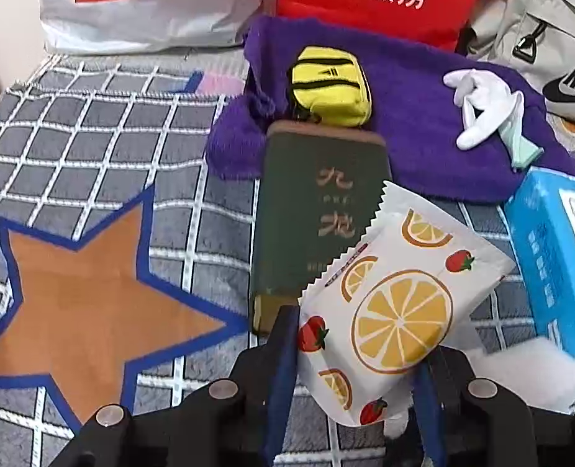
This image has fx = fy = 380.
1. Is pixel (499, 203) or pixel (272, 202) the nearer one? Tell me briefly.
It's pixel (272, 202).
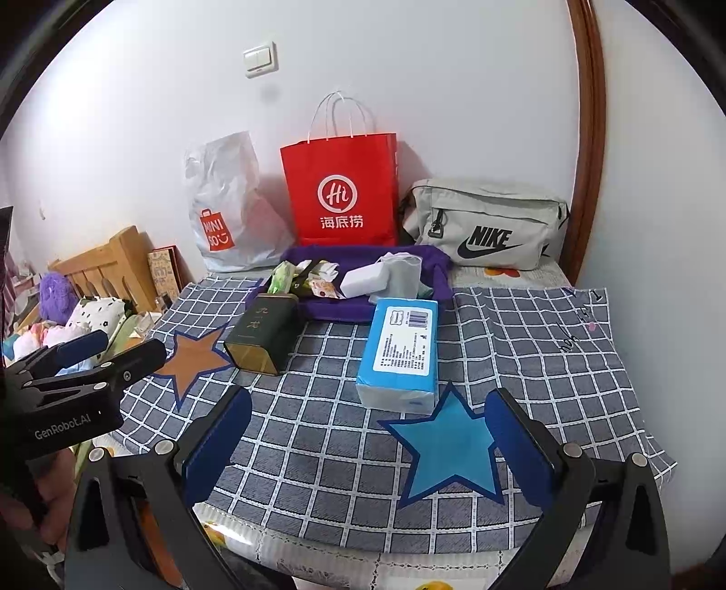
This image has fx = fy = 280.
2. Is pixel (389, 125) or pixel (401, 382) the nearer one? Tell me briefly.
It's pixel (401, 382).
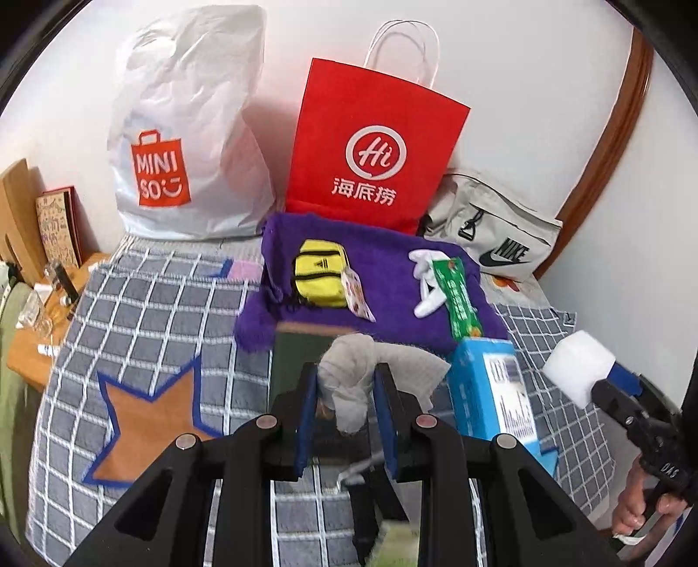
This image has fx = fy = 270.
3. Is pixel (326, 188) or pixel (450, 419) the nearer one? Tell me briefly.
It's pixel (450, 419).
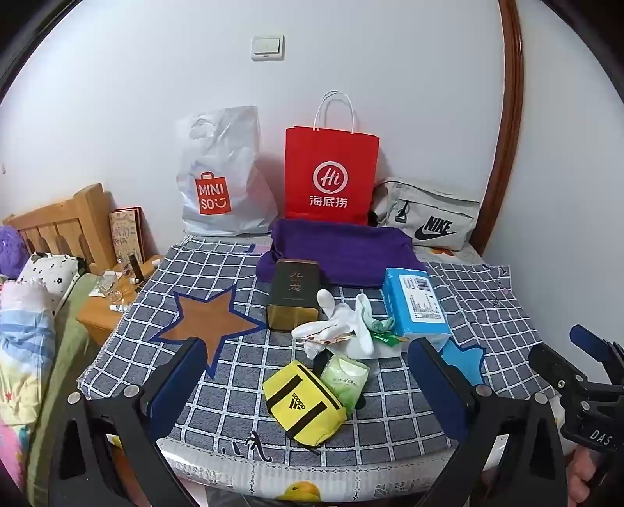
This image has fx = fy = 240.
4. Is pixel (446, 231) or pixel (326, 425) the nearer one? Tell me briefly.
It's pixel (326, 425).
